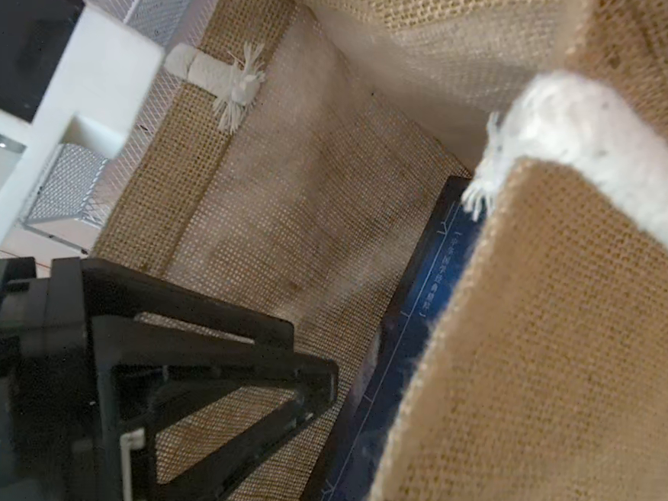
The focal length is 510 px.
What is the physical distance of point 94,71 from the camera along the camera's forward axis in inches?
5.02

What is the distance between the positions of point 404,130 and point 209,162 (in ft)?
0.306

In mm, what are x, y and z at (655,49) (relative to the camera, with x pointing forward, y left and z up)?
(98, -65, 38)

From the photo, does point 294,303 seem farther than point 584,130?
Yes

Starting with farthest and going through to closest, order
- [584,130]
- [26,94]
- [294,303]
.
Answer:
[294,303], [26,94], [584,130]

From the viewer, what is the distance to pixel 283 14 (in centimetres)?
20.8

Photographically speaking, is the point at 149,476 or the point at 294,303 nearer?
the point at 149,476

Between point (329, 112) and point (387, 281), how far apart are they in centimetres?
8.9

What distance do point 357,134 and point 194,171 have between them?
2.88 inches

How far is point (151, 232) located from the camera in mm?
207

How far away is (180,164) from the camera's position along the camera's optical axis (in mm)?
206

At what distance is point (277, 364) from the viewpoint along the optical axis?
16.1 cm

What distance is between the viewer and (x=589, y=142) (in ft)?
0.242

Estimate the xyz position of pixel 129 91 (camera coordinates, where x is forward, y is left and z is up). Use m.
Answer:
(0.130, 0.050, 0.037)

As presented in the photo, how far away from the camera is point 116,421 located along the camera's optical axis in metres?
0.132

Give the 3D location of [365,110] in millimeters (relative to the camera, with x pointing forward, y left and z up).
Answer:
(232, -15, 60)

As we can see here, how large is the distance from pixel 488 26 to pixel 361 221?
13.3cm

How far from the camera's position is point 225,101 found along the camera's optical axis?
0.207 meters

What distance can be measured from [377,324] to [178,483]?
142 mm

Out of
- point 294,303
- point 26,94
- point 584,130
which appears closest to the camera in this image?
point 584,130

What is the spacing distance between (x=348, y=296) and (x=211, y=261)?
7.2 centimetres

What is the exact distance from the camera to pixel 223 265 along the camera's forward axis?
22.2 centimetres
